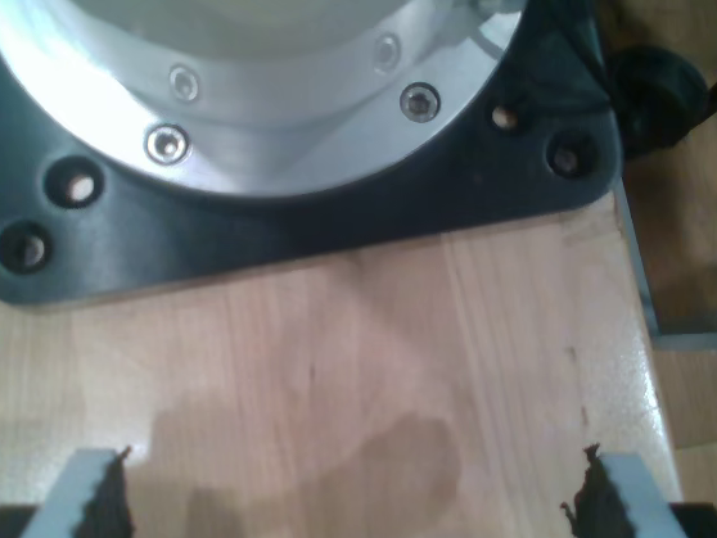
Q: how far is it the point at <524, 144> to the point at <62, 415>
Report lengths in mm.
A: Looks like 119 mm.
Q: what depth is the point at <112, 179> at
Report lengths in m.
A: It's roughly 0.160 m from the lens.
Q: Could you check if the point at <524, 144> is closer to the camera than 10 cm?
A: No.
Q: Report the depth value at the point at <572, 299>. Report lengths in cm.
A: Looks like 18.1 cm.
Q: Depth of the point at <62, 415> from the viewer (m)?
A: About 0.173 m from the camera.
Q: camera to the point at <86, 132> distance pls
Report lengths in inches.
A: It's about 6.2 in away.
